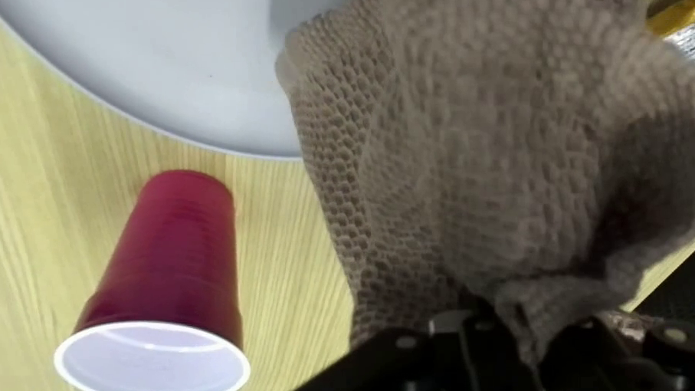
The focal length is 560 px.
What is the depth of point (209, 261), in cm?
30.4
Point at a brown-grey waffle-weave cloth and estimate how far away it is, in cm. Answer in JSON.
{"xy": [488, 139], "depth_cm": 13.1}
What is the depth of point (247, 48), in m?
0.279
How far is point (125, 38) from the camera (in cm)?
26.6
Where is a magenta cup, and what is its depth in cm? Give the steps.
Location: (172, 269)
Endpoints: (109, 263), (242, 333)
Apparent size = sqrt((242 - 109)^2 + (333 - 263)^2) = 150 px
Physical size: about 7.8 cm
Depth = focal length * physical size / apparent size = 560 * 7.8 / 150 = 29.1 cm
